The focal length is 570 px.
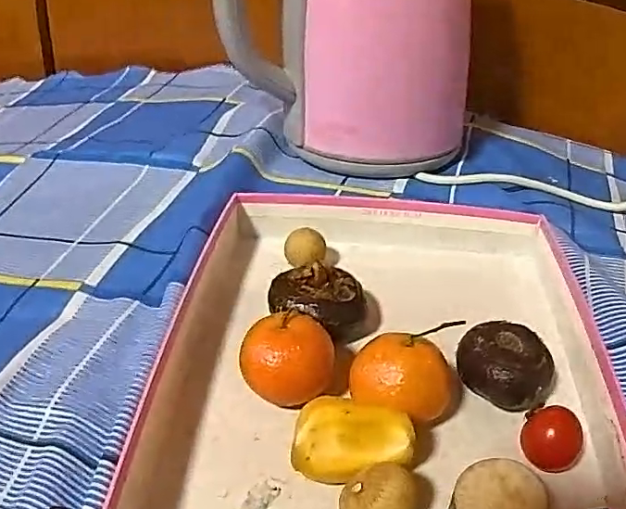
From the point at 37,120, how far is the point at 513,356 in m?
0.551

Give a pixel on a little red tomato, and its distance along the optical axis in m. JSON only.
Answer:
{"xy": [552, 437], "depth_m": 0.196}

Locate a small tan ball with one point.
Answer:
(304, 247)

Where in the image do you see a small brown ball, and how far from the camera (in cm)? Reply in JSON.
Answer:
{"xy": [376, 500], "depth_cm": 17.2}

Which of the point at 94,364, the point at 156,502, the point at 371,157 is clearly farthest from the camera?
the point at 371,157

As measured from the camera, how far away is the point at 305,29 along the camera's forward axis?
376 mm

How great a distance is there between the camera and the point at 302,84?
400mm

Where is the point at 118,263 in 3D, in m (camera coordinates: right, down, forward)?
(-0.117, 0.003, 0.332)

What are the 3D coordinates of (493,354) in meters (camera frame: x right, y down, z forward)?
(0.076, 0.041, 0.228)

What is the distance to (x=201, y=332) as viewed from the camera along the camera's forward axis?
0.263 meters

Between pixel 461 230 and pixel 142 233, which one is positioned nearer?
pixel 461 230

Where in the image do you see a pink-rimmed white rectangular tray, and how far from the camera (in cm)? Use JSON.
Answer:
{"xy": [456, 276], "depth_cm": 31.4}

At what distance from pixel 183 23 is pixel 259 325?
0.534m

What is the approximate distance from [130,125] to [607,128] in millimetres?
469

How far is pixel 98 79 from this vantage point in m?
0.657

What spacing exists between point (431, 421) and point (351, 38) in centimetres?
26.1

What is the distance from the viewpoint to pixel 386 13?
356 mm

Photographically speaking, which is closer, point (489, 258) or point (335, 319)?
point (335, 319)

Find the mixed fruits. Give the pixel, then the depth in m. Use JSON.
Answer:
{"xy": [397, 375], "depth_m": 0.211}

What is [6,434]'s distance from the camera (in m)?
0.217

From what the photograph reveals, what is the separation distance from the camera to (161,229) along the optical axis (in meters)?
0.364

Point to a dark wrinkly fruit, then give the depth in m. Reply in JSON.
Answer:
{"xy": [318, 298], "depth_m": 0.259}

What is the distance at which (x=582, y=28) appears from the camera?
0.476 m
